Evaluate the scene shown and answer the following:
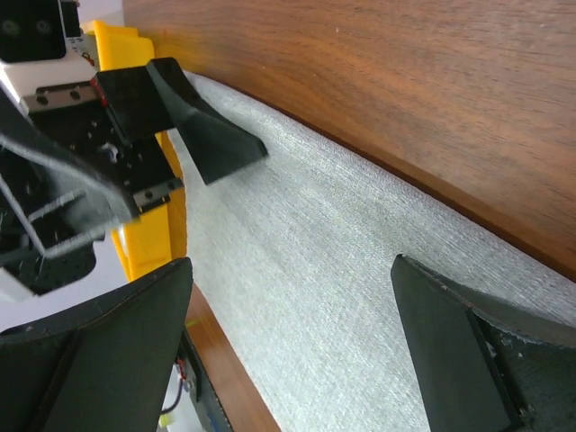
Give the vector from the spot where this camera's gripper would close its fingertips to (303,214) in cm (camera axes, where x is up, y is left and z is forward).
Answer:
(2.2, -0.6, 5.8)

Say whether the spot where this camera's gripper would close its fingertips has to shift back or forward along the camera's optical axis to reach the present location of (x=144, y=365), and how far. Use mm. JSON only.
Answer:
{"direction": "back", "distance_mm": 46}

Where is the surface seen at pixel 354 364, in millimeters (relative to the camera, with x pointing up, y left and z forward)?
(-77, -32, 191)

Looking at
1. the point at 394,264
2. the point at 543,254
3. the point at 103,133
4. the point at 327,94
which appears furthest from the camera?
the point at 103,133

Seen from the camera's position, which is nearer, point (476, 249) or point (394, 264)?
point (476, 249)

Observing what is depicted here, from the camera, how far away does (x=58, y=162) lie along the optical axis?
17.2 cm

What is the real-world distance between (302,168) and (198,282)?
279 millimetres

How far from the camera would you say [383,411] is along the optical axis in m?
0.176

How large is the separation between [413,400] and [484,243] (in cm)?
8.4

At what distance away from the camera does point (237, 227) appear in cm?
29.6

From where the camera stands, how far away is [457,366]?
0.093m

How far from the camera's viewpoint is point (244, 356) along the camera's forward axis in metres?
0.334

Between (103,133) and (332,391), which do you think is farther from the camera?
(103,133)

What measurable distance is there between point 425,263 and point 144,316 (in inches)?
4.06

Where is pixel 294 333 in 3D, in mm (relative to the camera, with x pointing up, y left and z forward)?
(-76, 0, 242)

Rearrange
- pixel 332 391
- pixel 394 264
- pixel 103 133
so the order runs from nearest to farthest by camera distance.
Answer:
1. pixel 394 264
2. pixel 332 391
3. pixel 103 133

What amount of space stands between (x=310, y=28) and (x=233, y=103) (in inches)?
3.35

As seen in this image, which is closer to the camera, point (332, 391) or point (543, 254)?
point (543, 254)

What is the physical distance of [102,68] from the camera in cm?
38.4

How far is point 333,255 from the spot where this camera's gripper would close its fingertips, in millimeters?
46

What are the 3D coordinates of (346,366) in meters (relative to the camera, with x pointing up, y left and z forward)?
(-0.081, -0.028, 0.198)

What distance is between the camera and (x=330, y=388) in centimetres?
21.5

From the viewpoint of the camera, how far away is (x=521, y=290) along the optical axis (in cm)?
11.0

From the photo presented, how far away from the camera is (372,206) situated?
0.158 m

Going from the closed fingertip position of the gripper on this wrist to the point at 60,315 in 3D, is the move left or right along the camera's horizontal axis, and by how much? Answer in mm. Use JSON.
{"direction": "left", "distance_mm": 56}

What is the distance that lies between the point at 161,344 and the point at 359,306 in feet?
0.325
